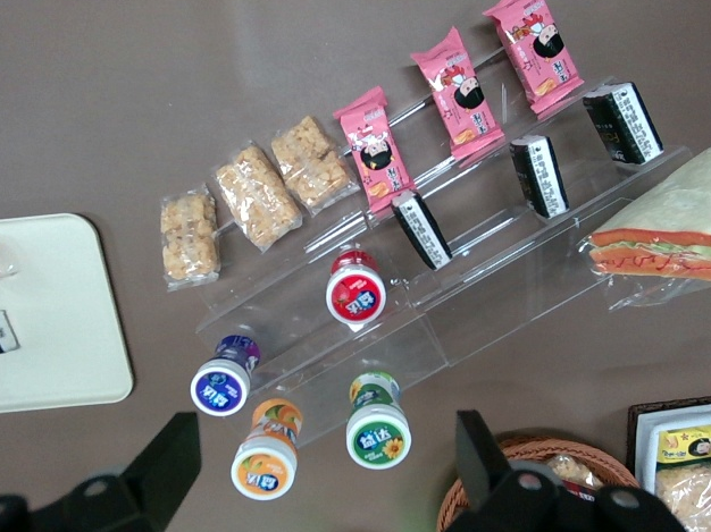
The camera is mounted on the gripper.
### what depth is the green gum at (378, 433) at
It's roughly 36.7 cm from the lens.

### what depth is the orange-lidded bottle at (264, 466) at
It's roughly 37.3 cm from the lens.

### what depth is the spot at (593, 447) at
It's roughly 57.5 cm from the lens.

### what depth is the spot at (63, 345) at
It's roughly 59.6 cm from the lens.

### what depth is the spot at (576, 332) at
It's roughly 59.2 cm from the lens.

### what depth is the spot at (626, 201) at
It's roughly 40.4 cm from the lens.

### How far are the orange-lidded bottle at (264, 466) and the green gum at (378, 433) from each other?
My estimate is 10.2 cm.

